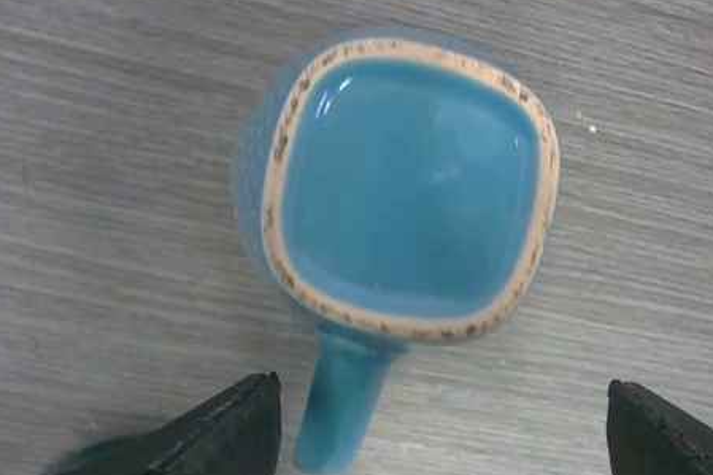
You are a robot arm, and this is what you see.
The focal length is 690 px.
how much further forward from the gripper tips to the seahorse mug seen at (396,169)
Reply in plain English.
Around 0.4 in forward.
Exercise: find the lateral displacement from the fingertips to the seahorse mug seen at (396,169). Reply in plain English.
Maybe 0.3 in left.
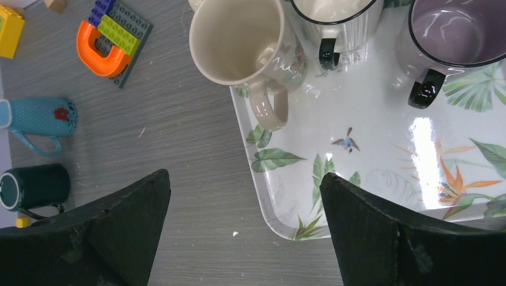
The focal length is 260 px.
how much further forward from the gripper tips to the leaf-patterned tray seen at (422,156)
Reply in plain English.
Around 3.7 in forward.
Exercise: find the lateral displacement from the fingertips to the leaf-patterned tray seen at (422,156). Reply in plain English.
Maybe 7.9 in right.
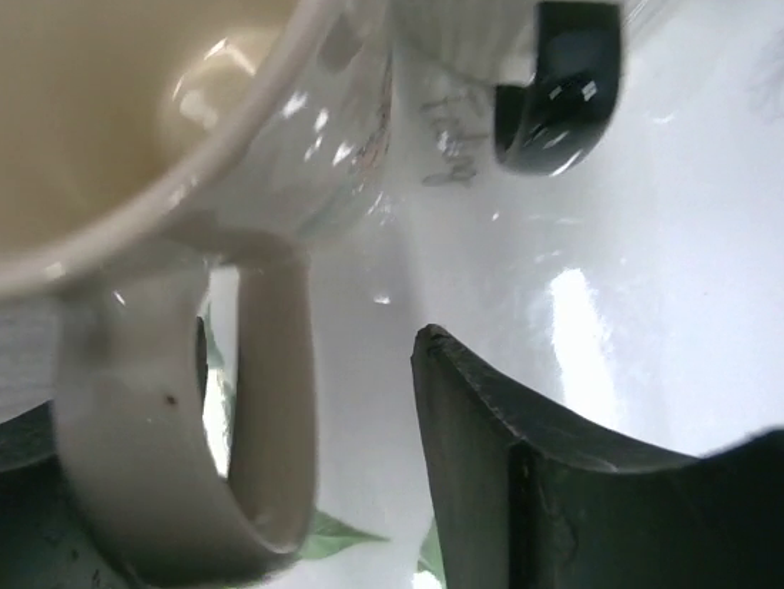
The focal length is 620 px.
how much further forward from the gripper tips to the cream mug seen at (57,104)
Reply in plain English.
Around 1.2 in forward.
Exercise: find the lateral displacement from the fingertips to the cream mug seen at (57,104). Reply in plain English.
Maybe 2.1 in left.
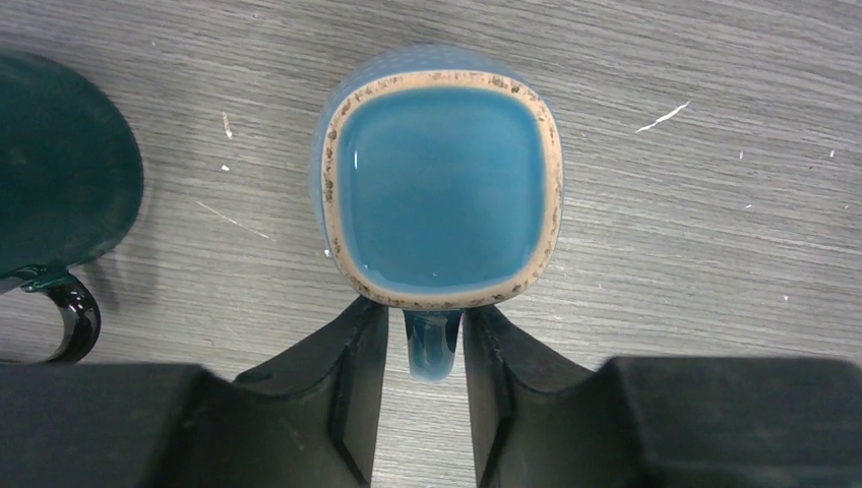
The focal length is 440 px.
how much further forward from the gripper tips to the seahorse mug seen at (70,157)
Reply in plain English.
Around 1.5 in forward.
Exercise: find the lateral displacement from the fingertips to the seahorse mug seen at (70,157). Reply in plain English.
Maybe 4.8 in left.
